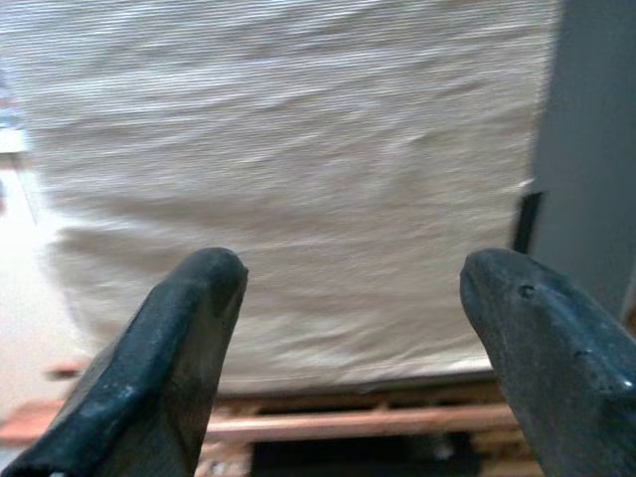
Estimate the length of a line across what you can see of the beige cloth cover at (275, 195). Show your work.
Actual size ~ 33.5 cm
Edge pixels: (45, 195), (521, 195)
Size in the image = 521 - 45 = 476 px
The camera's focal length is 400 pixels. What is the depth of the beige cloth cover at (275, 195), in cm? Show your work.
Distance = focal length * actual size / size in the image = 400 * 33.5 / 476 = 28.2 cm
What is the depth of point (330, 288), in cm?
30.1
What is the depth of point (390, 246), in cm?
28.8
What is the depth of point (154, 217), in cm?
28.0
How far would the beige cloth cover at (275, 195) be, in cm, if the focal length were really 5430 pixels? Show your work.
Distance = focal length * actual size / size in the image = 5430 * 33.5 / 476 = 382.2 cm
